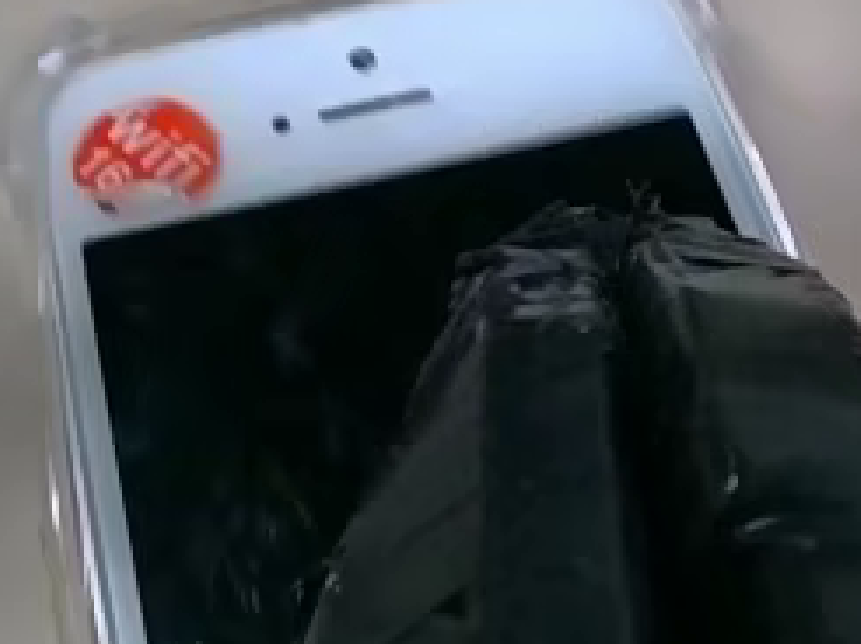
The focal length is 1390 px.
### To push the white smartphone out of the shot without it ever being centred, should the camera turn left or right?
right

### Suppose a robot drags the white smartphone a little to the right. Relative to the image, is that toward the centre or away from the centre?
toward the centre

